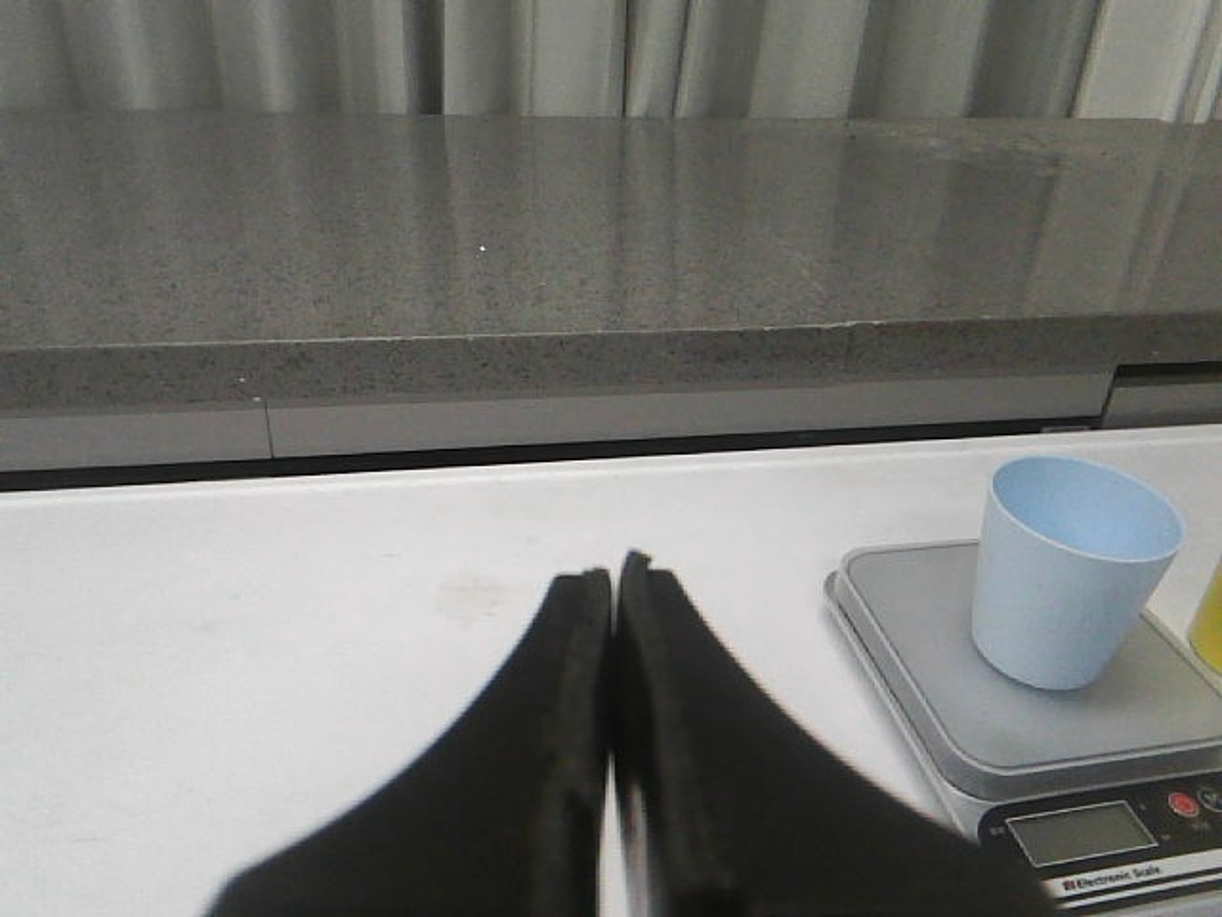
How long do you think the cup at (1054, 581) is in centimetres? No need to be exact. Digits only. 10
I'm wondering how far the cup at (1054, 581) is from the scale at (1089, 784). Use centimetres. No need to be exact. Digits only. 9
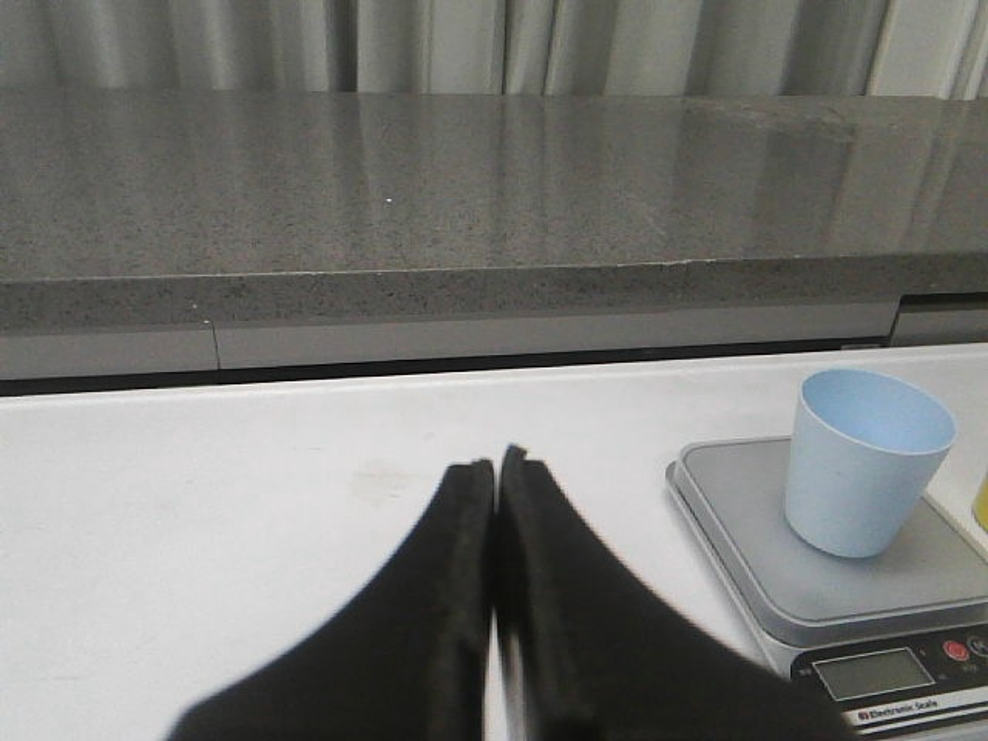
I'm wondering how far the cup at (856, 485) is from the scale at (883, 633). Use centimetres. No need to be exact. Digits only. 8
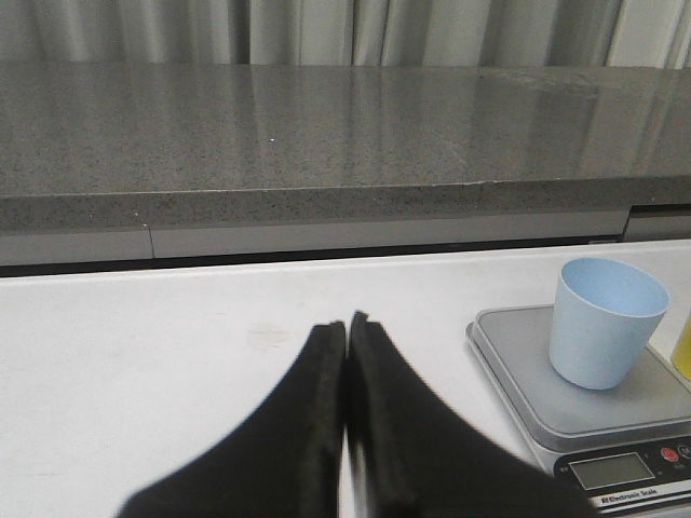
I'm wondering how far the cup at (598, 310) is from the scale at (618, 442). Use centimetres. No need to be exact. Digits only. 10
